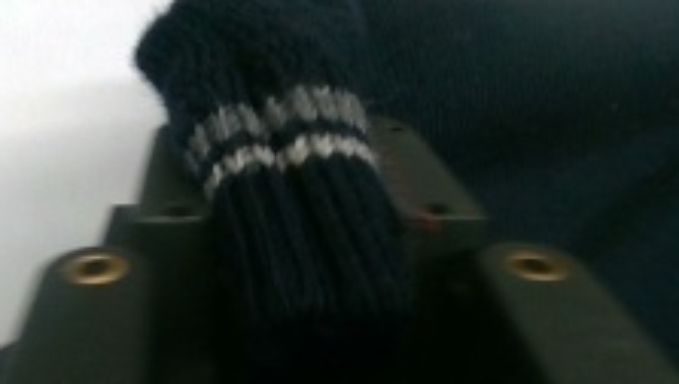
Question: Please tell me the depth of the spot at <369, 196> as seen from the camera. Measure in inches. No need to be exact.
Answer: The spot at <369, 196> sits about 4 inches away.

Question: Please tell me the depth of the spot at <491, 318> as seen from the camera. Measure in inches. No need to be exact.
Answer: The spot at <491, 318> sits about 3 inches away.

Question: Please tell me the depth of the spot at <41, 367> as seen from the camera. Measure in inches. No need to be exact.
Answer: The spot at <41, 367> sits about 2 inches away.

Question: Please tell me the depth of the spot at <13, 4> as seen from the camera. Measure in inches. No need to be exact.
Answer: The spot at <13, 4> sits about 6 inches away.

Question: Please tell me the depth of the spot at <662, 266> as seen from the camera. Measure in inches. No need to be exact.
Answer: The spot at <662, 266> sits about 7 inches away.

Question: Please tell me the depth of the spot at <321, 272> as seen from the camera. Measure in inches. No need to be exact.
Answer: The spot at <321, 272> sits about 3 inches away.

